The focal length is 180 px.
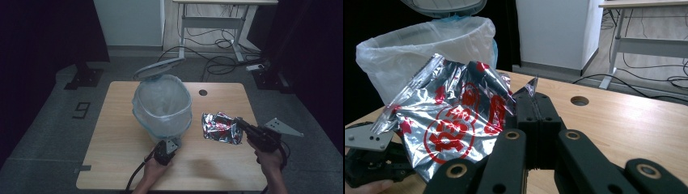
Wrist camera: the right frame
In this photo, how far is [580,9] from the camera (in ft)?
5.084

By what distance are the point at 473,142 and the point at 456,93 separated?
0.188 feet

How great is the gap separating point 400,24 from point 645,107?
132.7 centimetres

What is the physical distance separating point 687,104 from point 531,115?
179.6 cm

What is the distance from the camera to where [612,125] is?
1.320 ft

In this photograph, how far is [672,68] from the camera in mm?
1784

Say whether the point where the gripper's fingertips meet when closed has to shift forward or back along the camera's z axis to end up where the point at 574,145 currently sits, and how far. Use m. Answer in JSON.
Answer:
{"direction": "back", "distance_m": 0.047}

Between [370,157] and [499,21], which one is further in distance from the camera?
[499,21]

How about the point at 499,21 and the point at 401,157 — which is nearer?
the point at 401,157

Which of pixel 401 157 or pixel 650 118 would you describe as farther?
pixel 650 118

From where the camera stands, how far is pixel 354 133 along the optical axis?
0.229 m

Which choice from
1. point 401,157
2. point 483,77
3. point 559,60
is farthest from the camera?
point 559,60

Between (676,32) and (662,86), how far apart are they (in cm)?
160.9

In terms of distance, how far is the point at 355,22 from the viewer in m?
0.948

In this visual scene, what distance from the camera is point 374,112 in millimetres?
555

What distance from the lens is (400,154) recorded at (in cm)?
30.0

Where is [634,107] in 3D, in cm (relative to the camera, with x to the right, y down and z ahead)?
(30.3, 2.6, 44.6)

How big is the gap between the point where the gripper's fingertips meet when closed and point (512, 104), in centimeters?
2.2

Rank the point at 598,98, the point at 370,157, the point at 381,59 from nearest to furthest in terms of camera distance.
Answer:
1. the point at 381,59
2. the point at 370,157
3. the point at 598,98

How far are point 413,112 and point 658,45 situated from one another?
1.936 meters

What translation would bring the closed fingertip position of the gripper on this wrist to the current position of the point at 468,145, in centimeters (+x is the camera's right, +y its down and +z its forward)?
(-4.0, 2.5, 0.3)

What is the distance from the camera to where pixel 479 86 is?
0.504 feet

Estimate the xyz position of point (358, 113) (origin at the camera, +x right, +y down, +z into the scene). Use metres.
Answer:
(-1.017, 0.108, 1.125)

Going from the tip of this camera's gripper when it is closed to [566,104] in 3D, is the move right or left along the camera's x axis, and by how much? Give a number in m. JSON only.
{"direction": "right", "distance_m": 0.129}

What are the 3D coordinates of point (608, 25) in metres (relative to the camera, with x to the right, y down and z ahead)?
(1.785, -1.384, 3.386)

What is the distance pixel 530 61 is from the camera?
2.129 meters

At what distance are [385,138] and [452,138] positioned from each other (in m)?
0.192
